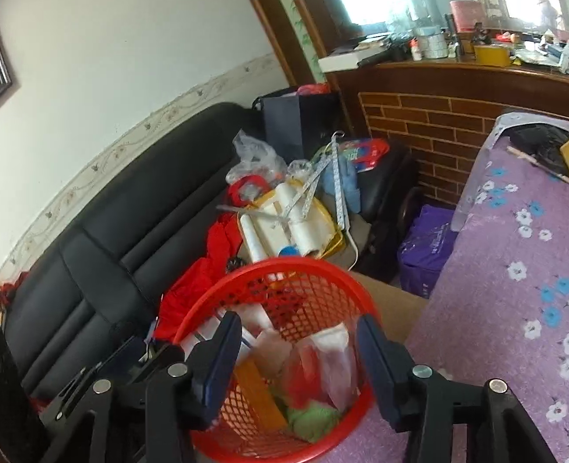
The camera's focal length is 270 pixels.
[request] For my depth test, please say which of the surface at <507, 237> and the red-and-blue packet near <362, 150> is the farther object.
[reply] The farther one is the red-and-blue packet near <362, 150>.
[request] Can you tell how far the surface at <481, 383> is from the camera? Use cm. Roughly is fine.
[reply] 14 centimetres from the camera.
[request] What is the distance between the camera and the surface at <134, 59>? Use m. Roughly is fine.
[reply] It's about 0.89 metres away.
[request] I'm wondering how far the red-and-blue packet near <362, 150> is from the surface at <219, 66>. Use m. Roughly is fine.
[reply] I get 0.86 metres.
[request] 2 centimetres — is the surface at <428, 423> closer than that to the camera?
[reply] No.
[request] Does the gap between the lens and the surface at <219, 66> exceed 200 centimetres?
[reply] No.
